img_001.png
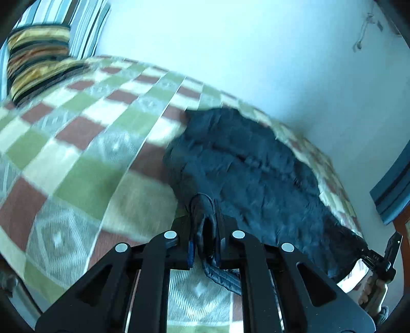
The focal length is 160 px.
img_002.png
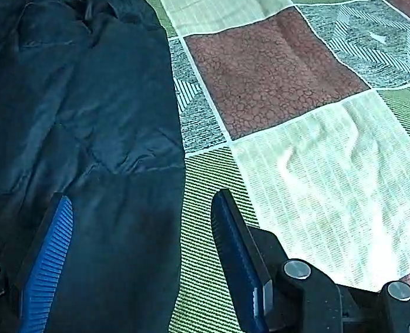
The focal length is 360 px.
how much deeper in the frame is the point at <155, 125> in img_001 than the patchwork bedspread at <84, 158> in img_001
~0.153 meters
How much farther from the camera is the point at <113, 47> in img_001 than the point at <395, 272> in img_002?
0.495 meters
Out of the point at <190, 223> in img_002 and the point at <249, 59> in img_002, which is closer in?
the point at <190, 223> in img_002
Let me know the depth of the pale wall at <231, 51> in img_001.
~0.656 meters
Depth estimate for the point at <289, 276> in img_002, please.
~0.078 meters
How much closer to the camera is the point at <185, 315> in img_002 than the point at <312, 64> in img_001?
0.437 meters
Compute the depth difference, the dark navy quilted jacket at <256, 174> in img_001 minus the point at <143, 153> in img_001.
~0.047 meters
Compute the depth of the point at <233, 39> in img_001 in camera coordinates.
~0.612 meters
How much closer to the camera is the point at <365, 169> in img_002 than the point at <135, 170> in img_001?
0.080 meters
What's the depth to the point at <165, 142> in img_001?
~0.352 meters
